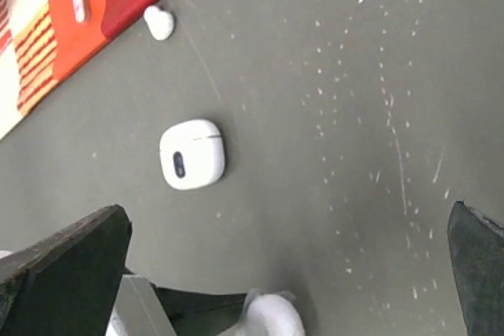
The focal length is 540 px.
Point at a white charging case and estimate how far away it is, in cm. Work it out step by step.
Pixel: (193, 150)
Edges: (192, 120), (192, 189)
Apparent size = 189 - 120 = 69 px
Physical size: about 4.6 cm
Distance = focal length * physical size / apparent size = 540 * 4.6 / 69 = 36.0 cm
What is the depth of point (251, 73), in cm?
34.7
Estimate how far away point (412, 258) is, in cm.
27.7
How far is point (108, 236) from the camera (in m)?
0.134
